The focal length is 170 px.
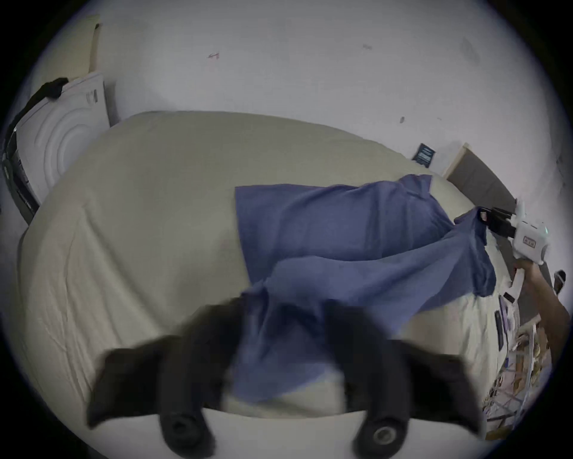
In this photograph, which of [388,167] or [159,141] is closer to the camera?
[159,141]

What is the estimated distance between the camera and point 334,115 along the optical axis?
666 millimetres

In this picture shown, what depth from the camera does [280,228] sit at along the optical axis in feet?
0.74

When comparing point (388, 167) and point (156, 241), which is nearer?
point (156, 241)

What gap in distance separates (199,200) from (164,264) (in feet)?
0.36

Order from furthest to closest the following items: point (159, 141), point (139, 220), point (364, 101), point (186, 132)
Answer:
point (364, 101), point (186, 132), point (159, 141), point (139, 220)

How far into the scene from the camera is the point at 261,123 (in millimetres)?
512

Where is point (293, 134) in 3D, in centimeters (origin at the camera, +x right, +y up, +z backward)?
(2.0, 29.9, -47.9)

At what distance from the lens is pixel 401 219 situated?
293mm

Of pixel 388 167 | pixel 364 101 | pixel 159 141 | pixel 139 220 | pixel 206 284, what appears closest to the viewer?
pixel 206 284

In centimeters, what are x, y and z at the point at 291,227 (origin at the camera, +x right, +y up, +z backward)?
(0.7, 0.3, -23.0)

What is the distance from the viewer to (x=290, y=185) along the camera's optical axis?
0.28 meters

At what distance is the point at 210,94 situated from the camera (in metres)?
0.55

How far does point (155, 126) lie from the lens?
393mm

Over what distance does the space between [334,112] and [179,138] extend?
673 mm

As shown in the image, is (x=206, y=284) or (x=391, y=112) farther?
(x=391, y=112)

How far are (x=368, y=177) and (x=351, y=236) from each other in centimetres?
23.9

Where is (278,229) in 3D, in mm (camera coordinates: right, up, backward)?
(-11, 0, -223)

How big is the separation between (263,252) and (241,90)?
0.75 meters

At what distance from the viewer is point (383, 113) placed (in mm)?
635

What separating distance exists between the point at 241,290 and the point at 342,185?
261 mm

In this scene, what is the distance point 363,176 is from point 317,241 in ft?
0.91

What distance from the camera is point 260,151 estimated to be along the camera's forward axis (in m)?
0.36
